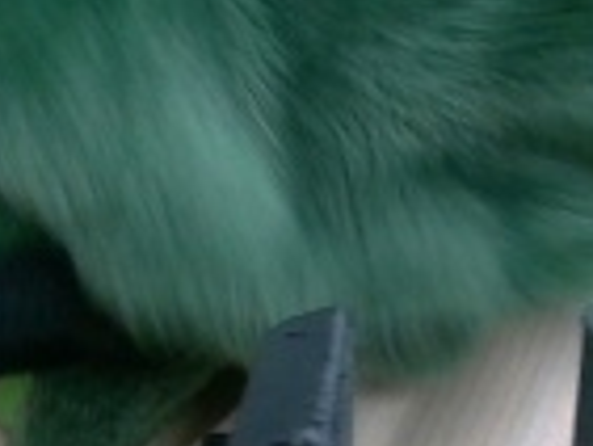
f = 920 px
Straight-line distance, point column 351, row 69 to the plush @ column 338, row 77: 0.2 cm.
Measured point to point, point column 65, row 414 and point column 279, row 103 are 5.9 cm apart.
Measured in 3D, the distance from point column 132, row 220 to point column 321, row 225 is 2.8 cm.
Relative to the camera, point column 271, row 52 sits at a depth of 14.2 cm.
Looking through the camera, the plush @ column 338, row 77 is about 14.1 cm away.
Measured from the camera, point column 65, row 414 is 14.6 cm away.
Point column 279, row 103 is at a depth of 14.1 cm.
